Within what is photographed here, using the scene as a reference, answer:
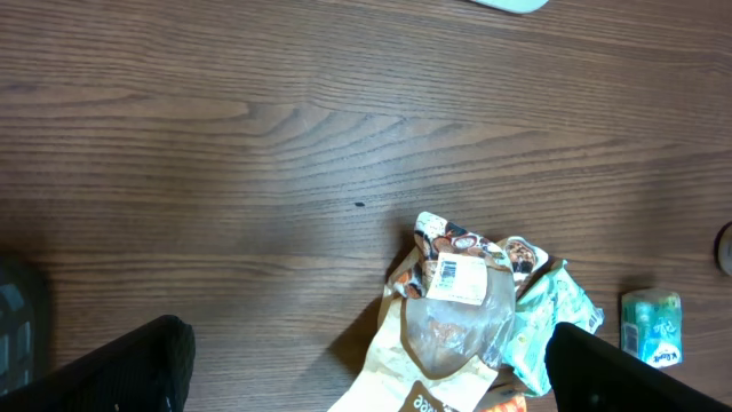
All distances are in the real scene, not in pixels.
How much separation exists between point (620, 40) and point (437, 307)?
33.0 centimetres

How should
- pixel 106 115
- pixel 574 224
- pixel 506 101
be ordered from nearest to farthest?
pixel 106 115 < pixel 506 101 < pixel 574 224

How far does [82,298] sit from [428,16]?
363 millimetres

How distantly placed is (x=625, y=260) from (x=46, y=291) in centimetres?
52.4

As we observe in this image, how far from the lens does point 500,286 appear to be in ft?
1.02

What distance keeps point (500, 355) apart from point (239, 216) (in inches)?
9.92

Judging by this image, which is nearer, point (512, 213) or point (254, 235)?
point (254, 235)

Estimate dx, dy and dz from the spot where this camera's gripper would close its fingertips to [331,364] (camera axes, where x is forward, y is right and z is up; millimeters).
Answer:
(229, -31, -104)

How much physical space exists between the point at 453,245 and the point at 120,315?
26.4 centimetres

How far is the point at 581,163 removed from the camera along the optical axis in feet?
1.22

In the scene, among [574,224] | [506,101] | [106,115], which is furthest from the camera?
[574,224]

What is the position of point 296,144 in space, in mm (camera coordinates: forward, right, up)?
(308, -59, 52)

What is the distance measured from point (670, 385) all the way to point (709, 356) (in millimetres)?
515

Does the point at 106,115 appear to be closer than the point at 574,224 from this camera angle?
Yes

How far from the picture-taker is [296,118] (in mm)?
307

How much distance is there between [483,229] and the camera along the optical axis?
0.35 metres

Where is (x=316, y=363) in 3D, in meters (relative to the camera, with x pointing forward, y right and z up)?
(0.321, -0.045, -0.135)

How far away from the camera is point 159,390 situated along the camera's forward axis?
0.279ft

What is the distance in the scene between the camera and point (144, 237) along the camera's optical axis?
0.29 meters

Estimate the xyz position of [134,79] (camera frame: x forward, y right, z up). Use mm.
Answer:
(279, -177, 97)

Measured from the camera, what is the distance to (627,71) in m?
0.38

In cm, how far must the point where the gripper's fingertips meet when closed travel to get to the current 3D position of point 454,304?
22.2

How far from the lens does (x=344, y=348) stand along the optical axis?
0.33 m

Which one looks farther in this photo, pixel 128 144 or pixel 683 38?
pixel 683 38

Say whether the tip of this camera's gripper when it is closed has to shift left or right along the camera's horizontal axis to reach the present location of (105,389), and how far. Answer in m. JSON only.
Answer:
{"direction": "left", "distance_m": 0.047}

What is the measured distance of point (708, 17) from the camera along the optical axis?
398mm

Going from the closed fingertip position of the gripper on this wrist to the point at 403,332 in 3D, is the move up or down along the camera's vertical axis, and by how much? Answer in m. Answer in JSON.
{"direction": "down", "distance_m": 0.067}
